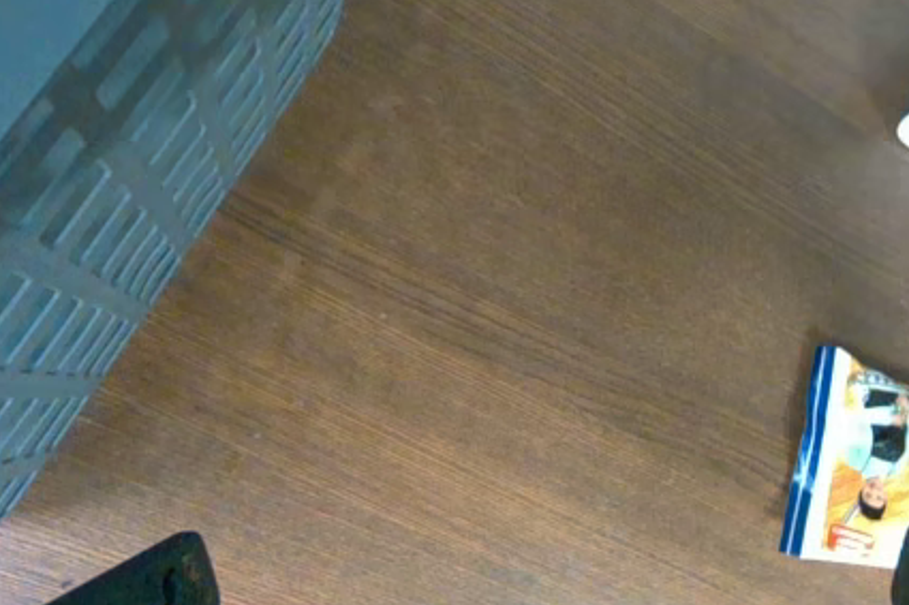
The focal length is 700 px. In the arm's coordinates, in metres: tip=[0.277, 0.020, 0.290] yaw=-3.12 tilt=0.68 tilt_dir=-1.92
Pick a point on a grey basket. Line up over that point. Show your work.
Grey basket: at (75, 116)
Where the gripper would land: (403, 474)
Gap right in the picture ≈ -0.095 m
Gap up in the picture ≈ 0.091 m
Picture right, in the arm's axes = (cos(yaw), sin(yaw)) = (cos(-3.12), sin(-3.12)) = (-1.000, -0.022)
Picture up, in the arm's axes = (-sin(yaw), cos(yaw)) = (0.022, -1.000)
Move = gap right * picture right + gap up * picture up = -0.095 * (-1.000, -0.022) + 0.091 * (0.022, -1.000) = (0.097, -0.089) m
Goal = tip + move = (0.277, 0.020) + (0.097, -0.089) = (0.374, -0.069) m
Length of the move = sqrt(0.097^2 + (-0.089)^2) = 0.132 m
Lined up before moving (within 0.02 m)? 0.132 >= 0.02, so no
